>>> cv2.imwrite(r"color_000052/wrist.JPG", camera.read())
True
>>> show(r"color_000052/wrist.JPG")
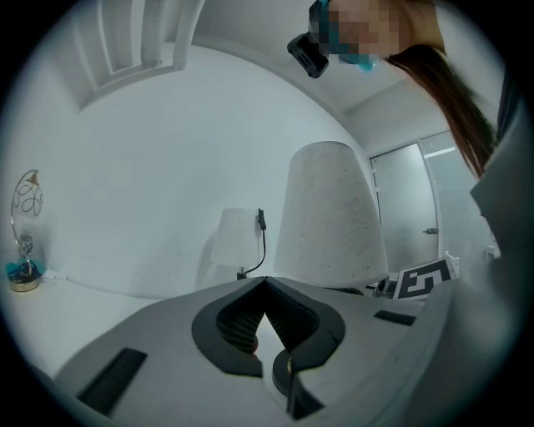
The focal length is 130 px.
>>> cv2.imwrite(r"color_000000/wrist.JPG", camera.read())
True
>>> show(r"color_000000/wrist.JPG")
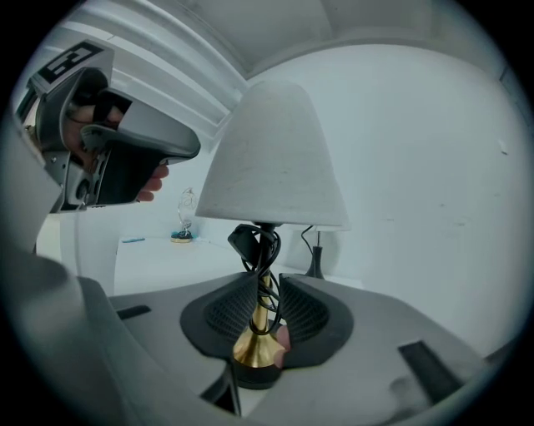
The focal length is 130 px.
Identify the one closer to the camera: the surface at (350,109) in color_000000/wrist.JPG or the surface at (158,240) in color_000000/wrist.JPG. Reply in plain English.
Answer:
Out of the surface at (350,109) in color_000000/wrist.JPG and the surface at (158,240) in color_000000/wrist.JPG, closest to the camera is the surface at (350,109) in color_000000/wrist.JPG.
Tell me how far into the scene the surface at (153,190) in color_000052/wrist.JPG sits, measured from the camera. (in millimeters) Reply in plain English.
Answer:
The distance from the camera to the surface at (153,190) in color_000052/wrist.JPG comes out to 382 millimeters.
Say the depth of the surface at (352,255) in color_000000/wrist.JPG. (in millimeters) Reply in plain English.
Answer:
The distance between the lens and the surface at (352,255) in color_000000/wrist.JPG is 452 millimeters.
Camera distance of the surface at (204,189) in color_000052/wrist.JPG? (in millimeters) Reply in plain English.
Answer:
The distance from the camera to the surface at (204,189) in color_000052/wrist.JPG is 484 millimeters.
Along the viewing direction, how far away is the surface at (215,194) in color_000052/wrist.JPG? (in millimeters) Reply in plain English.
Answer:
Judging by eye, the surface at (215,194) in color_000052/wrist.JPG is 505 millimeters from the camera.
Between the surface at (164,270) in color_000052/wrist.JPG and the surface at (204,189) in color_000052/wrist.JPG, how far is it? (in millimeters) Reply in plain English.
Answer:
The real-world distance between the surface at (204,189) in color_000052/wrist.JPG and the surface at (164,270) in color_000052/wrist.JPG is approximately 357 millimeters.
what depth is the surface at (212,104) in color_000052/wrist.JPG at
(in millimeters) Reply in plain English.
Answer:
Measured from the camera, the surface at (212,104) in color_000052/wrist.JPG is 526 millimeters away.
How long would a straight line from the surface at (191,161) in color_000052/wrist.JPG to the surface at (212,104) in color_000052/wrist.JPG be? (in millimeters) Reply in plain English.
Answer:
Measured point to point, the surface at (191,161) in color_000052/wrist.JPG and the surface at (212,104) in color_000052/wrist.JPG are 385 millimeters apart.
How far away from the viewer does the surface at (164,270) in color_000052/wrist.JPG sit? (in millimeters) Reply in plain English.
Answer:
The range from the camera to the surface at (164,270) in color_000052/wrist.JPG is 370 millimeters.
